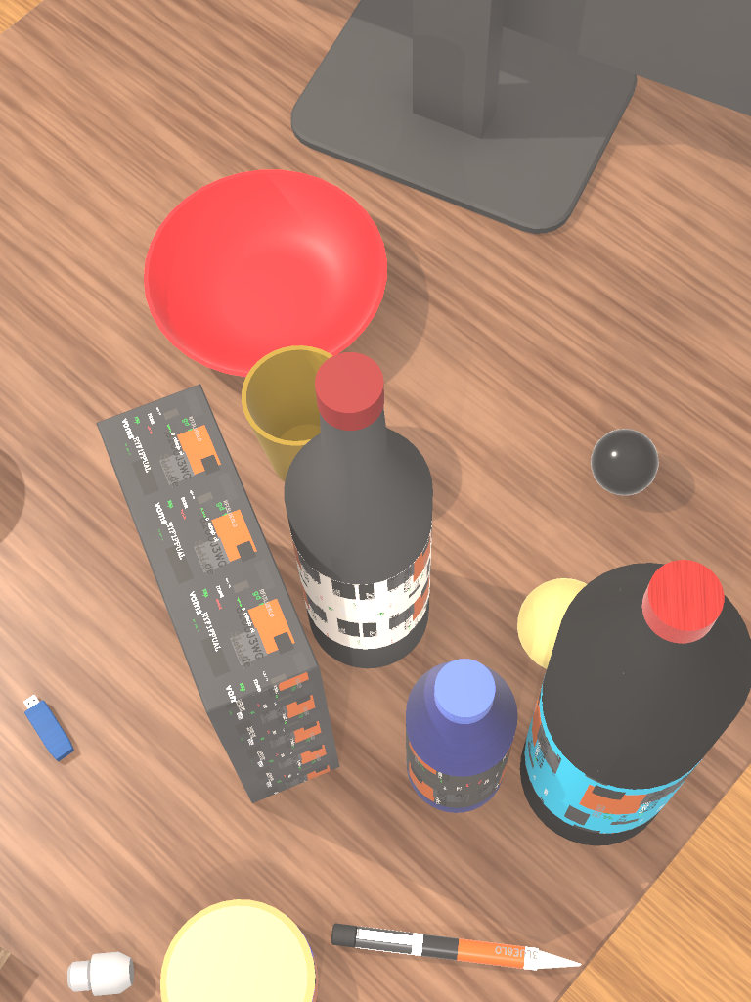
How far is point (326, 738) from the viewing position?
78.0 cm

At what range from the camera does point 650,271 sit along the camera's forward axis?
98.5 cm

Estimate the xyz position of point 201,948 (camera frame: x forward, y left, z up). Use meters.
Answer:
(0.777, 0.095, -0.246)

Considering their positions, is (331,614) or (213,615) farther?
(331,614)

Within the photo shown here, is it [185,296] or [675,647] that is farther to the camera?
[185,296]

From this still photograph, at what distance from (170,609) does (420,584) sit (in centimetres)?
16.7

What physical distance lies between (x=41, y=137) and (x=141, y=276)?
0.146 metres

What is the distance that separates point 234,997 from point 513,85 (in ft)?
2.166

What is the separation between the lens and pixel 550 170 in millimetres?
1009

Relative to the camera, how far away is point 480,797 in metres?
0.814

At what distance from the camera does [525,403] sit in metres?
0.946

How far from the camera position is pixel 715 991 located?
5.425ft

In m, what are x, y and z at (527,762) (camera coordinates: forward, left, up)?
(0.798, -0.086, -0.147)

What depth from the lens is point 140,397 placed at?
0.955 m

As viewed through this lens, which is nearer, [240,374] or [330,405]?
[330,405]

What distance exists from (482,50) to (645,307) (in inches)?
8.06

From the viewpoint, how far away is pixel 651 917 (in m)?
1.689
